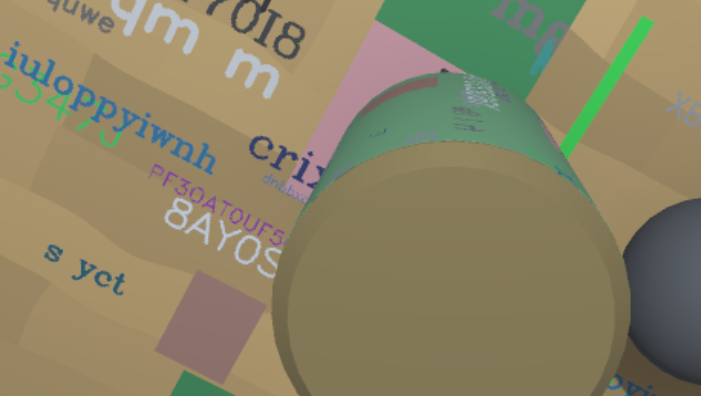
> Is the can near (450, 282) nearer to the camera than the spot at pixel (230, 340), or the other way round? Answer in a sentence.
From the camera's viewpoint, the closer of the spot at pixel (230, 340) and the can near (450, 282) is the can near (450, 282).
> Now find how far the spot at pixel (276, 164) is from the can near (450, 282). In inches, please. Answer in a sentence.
As the crow flies, the can near (450, 282) to the spot at pixel (276, 164) is 4.9 in.
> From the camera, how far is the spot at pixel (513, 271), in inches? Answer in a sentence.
The spot at pixel (513, 271) appears at a camera distance of 6.4 in.
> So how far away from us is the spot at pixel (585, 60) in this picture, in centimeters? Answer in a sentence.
The spot at pixel (585, 60) appears at a camera distance of 25.7 cm.
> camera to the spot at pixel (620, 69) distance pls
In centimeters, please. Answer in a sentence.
Seen from the camera, the spot at pixel (620, 69) lies at a depth of 25.7 cm.
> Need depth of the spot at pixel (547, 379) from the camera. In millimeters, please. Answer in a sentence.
Along the camera's viewing axis, the spot at pixel (547, 379) is 169 mm out.
